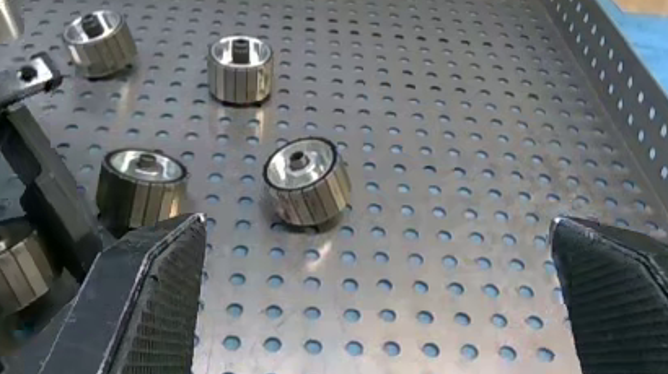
Q1. Measure the width of the metal roller at 305,173 from the image. (Unit: inches)
A1. Somewhere near 1.4 inches.

